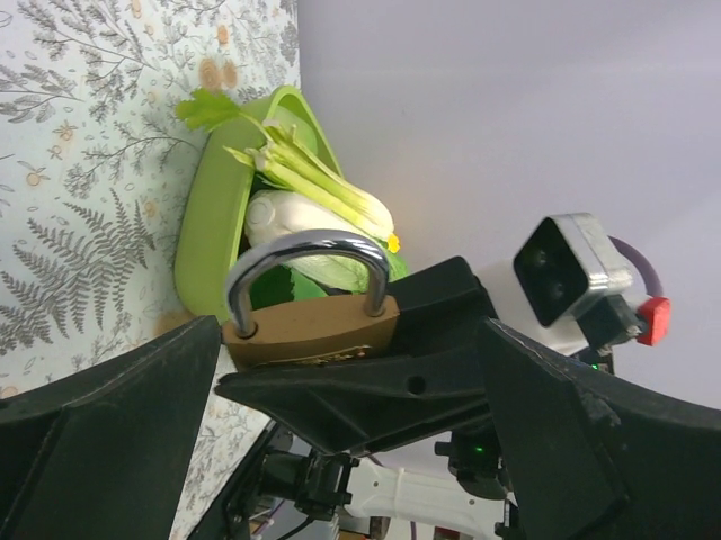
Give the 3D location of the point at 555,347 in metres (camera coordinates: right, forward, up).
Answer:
(0.094, 0.203, -0.034)

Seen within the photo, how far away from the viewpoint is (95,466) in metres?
0.079

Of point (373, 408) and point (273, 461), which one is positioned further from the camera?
point (273, 461)

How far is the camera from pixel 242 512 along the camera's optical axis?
578mm

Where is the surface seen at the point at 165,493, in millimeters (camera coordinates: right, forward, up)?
(-46, 109, -54)

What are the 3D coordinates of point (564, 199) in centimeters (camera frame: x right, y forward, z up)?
(32.4, 66.7, 11.3)

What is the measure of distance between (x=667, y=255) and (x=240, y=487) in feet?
2.279

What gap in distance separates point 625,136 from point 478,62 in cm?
23.3

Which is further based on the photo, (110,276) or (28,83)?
(110,276)

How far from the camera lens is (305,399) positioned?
0.609 feet

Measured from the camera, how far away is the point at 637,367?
0.726m

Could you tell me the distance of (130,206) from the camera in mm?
364

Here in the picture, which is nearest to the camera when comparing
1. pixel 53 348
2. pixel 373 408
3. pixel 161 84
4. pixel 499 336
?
pixel 499 336

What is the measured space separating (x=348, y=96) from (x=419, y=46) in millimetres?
128

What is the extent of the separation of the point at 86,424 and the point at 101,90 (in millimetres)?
332

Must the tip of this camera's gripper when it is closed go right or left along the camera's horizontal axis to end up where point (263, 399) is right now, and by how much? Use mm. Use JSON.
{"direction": "left", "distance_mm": 35}

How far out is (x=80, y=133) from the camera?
31.4cm

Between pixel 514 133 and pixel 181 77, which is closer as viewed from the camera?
pixel 181 77

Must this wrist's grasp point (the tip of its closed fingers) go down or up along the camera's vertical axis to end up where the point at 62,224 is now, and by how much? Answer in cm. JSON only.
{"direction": "up", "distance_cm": 5.3}

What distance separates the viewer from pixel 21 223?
27.8 cm

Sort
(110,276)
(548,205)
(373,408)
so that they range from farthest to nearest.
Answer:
(548,205)
(110,276)
(373,408)

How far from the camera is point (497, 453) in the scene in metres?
0.303

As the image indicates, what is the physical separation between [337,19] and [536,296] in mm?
609

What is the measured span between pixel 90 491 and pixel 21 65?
0.985 feet

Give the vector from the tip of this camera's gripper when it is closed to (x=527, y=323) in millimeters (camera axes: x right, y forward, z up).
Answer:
(85, 61, -6)

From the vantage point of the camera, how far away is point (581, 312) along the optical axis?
7.64 inches

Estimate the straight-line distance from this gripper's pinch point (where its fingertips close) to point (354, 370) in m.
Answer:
0.041
